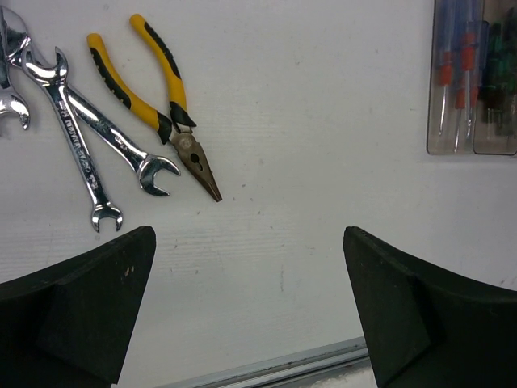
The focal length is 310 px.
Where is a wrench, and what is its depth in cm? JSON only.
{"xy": [51, 78], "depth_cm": 23.2}
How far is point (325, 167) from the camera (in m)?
0.327
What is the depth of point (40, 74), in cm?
22.9
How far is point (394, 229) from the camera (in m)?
0.368
